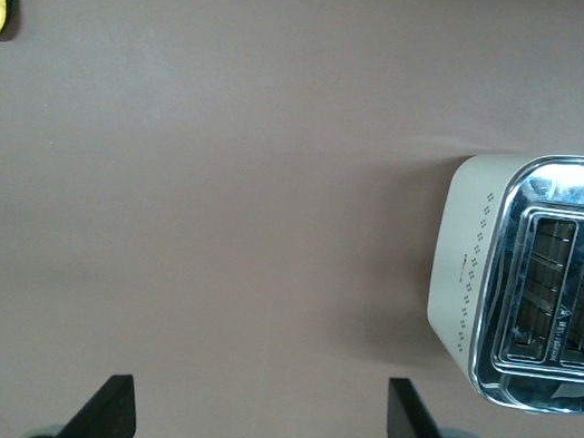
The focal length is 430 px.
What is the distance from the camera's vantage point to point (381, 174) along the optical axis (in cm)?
55.6

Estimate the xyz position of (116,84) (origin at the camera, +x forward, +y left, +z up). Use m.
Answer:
(0.551, 0.223, 0.171)

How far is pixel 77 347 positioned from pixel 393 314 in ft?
1.471

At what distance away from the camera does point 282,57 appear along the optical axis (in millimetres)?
538

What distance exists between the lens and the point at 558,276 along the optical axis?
16.00 inches

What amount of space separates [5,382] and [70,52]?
0.476 m

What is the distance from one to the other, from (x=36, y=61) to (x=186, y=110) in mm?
201

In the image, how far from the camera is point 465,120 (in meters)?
0.543

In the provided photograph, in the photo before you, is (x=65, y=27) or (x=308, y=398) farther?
(x=308, y=398)

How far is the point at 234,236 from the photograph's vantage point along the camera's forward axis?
575 mm

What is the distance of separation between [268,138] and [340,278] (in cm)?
20.7

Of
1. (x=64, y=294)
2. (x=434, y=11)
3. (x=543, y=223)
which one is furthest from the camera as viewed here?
(x=64, y=294)

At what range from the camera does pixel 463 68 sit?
1.750 ft

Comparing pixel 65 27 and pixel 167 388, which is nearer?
pixel 65 27

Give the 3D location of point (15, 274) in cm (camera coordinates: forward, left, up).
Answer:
(59.4, 38.5, -7.8)

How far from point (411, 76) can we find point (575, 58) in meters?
0.200

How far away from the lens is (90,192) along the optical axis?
1.880ft

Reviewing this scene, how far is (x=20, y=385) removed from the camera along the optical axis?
24.37 inches

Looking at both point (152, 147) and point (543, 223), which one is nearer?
point (543, 223)

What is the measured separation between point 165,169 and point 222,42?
17.5 cm

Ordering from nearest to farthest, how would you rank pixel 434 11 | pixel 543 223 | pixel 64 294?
pixel 543 223 → pixel 434 11 → pixel 64 294

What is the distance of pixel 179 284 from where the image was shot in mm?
588

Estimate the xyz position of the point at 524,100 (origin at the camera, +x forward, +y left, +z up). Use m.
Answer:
(0.537, -0.290, 0.147)
